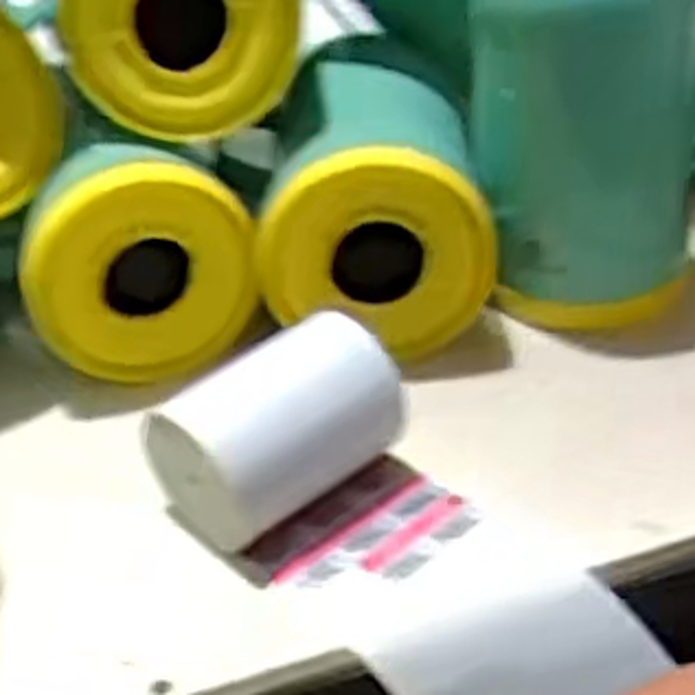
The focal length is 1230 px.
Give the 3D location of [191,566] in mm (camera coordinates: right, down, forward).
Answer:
(-78, 110, 615)

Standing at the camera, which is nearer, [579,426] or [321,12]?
[579,426]

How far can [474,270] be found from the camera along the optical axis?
0.721 meters

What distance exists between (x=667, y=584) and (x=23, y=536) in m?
0.334

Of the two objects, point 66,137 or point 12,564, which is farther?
point 66,137

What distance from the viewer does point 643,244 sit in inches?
29.31

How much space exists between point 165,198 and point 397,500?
0.208 m

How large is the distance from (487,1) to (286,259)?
7.30 inches

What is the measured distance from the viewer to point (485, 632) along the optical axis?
22.57 inches

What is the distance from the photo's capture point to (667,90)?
0.779 meters

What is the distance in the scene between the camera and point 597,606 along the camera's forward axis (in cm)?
58.8

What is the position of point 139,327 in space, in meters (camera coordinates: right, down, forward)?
(-0.121, -0.011, 0.717)

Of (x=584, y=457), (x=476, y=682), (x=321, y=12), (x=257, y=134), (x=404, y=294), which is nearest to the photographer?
(x=476, y=682)

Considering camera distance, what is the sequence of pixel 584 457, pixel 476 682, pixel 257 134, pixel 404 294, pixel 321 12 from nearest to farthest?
pixel 476 682 < pixel 584 457 < pixel 404 294 < pixel 257 134 < pixel 321 12

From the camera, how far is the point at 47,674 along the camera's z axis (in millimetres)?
567

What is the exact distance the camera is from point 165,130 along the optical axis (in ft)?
2.359

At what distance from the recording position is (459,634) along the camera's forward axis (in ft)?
1.868

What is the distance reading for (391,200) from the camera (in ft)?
2.247

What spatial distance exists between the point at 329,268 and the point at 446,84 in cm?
23.3

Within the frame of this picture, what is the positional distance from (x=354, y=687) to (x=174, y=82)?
34.4cm

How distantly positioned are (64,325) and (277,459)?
0.536 feet

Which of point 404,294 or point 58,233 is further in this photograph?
point 404,294

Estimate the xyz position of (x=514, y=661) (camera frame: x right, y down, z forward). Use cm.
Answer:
(7.8, 14.7, 57.5)
